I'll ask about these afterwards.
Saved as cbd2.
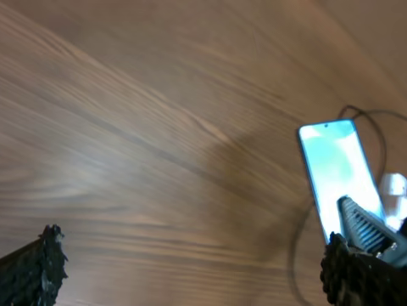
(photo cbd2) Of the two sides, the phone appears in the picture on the right.
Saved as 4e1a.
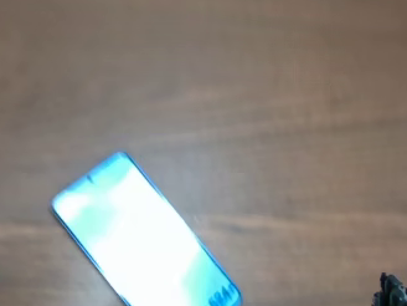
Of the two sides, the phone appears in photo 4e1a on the left.
